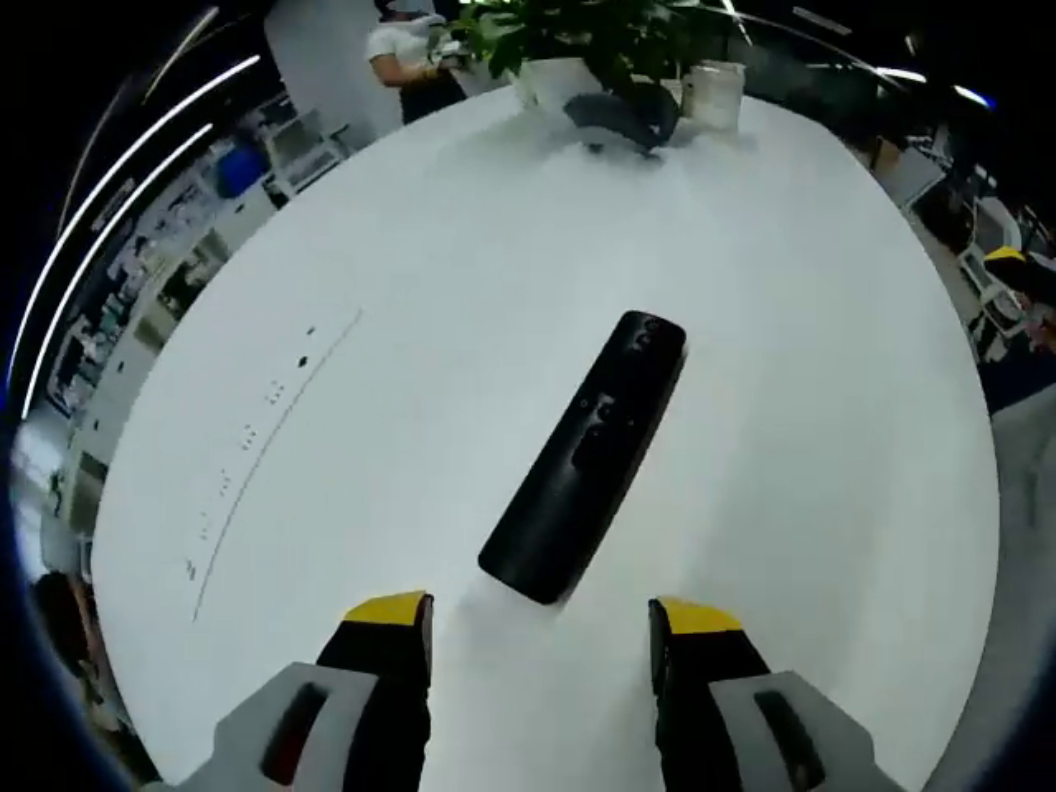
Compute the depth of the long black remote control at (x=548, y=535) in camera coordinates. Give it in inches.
5.3 inches

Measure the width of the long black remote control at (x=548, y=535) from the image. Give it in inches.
1.6 inches

